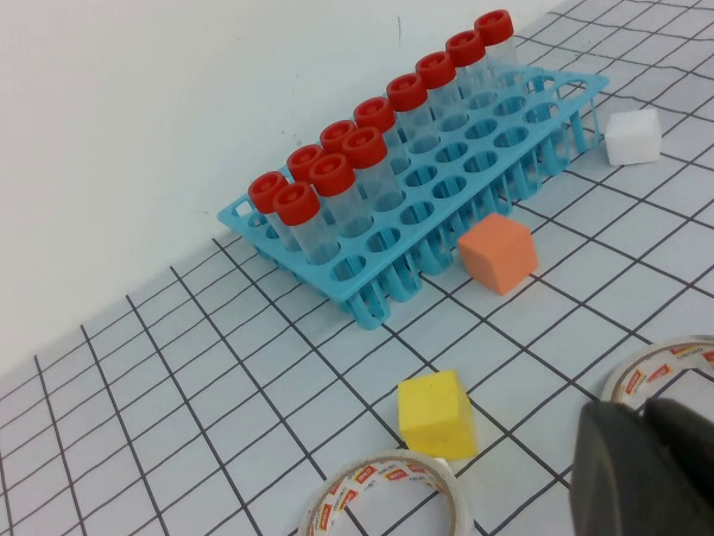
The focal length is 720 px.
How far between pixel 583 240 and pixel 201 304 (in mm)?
324

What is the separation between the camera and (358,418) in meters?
0.456

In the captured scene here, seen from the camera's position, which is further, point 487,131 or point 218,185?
point 218,185

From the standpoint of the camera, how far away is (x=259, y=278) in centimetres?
62.6

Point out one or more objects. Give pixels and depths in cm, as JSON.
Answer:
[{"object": "rack", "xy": [365, 304], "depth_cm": 50.7}]

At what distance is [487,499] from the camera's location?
37.9 centimetres

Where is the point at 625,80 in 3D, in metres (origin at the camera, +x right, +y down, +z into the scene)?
(0.238, -0.167, 0.648)

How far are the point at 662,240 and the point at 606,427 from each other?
0.408 metres

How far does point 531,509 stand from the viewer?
36.5 cm

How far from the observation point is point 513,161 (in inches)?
20.86

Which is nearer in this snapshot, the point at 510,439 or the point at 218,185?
the point at 510,439

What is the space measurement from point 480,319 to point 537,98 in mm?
207

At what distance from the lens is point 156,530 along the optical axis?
0.451 m

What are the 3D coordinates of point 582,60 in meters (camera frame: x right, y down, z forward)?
(0.220, -0.203, 0.710)

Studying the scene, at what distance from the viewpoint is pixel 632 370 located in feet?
1.303

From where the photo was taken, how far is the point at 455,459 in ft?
1.319

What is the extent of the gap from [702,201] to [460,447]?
243 millimetres

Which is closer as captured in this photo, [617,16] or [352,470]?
[352,470]
